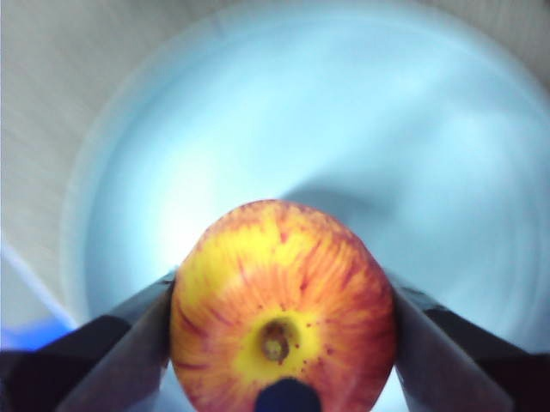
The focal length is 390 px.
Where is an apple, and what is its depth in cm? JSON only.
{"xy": [281, 296], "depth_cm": 9.7}
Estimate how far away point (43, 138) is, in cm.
19.0
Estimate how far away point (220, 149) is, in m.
0.17
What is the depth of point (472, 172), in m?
0.16
